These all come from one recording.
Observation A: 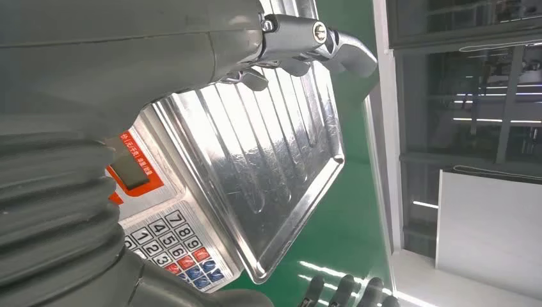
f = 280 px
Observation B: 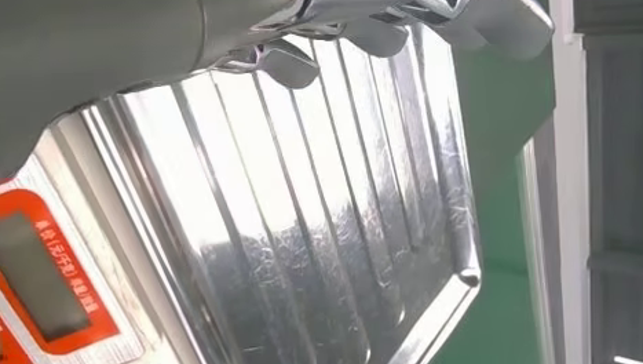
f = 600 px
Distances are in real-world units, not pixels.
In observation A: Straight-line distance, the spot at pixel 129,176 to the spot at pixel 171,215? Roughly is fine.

0.05 m.

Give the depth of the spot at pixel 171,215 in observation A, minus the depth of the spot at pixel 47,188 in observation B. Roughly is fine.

0.03 m.

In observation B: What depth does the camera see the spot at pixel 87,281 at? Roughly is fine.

0.20 m.

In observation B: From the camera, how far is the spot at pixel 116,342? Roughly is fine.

0.21 m.

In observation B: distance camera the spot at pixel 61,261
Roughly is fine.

0.19 m.

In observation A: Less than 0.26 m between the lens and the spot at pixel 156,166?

Yes.

